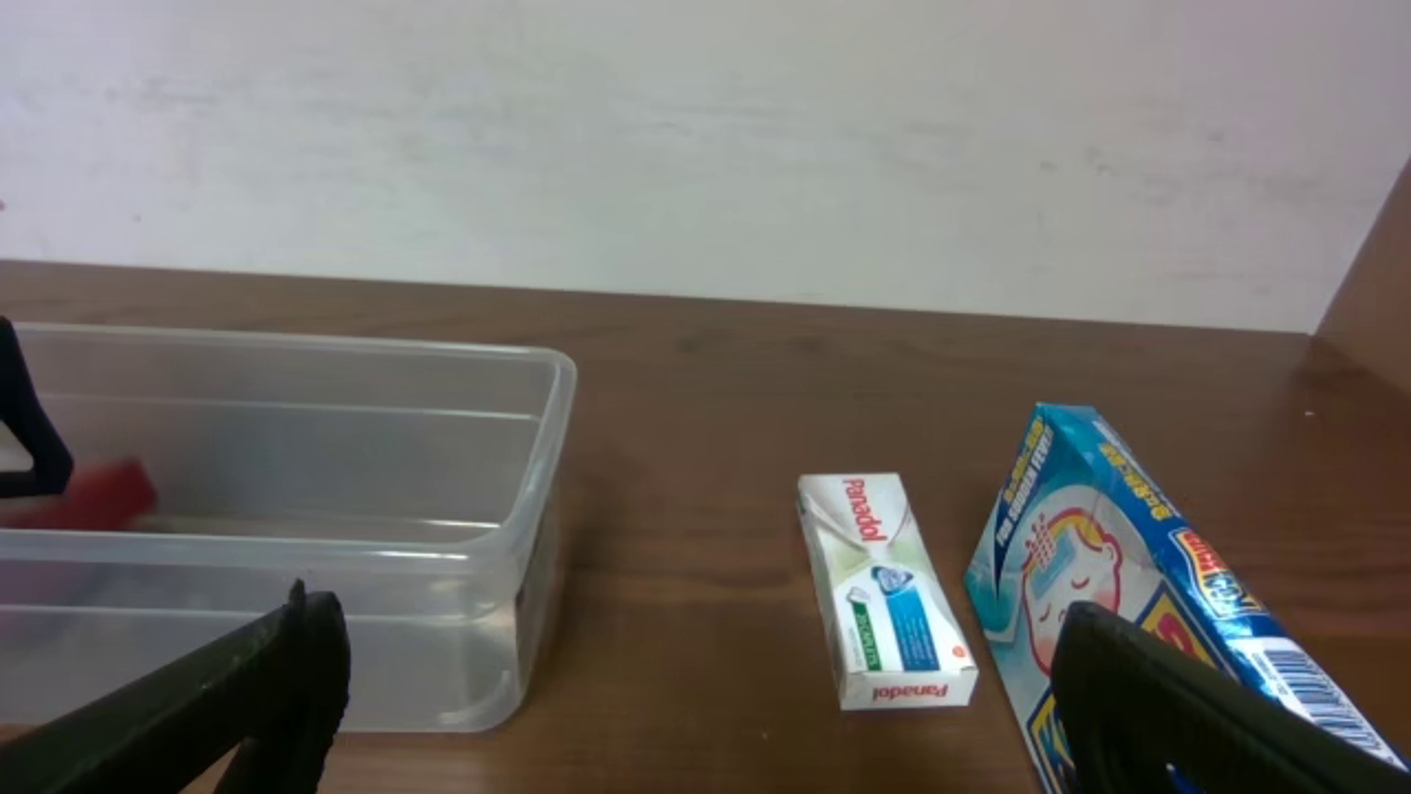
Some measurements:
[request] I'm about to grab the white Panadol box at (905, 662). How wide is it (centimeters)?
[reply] 5.0cm
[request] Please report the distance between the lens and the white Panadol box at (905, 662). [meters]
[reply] 0.270m
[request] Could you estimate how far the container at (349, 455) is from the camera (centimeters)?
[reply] 33.7cm
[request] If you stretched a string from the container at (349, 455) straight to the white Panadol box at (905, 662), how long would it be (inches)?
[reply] 10.3in
